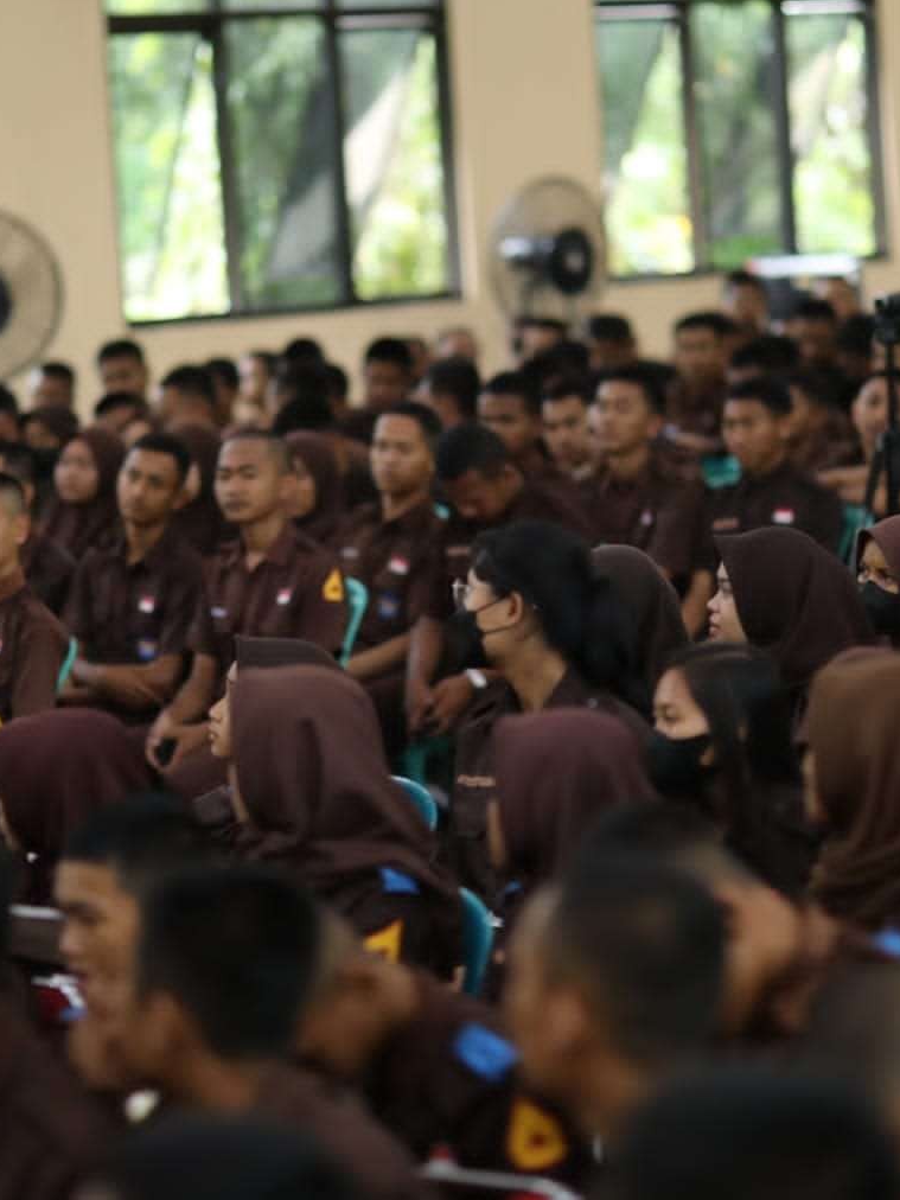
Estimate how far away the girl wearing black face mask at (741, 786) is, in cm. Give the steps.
Edges: (744, 647), (783, 892)
Real size ≈ 31.6 cm
Size in the image = sqrt((783 - 744)^2 + (892 - 647)^2) = 248 px
Focal length ≈ 4990 px
Depth = focal length * real size / size in the image = 4990 * 31.6 / 248 = 635.8 cm
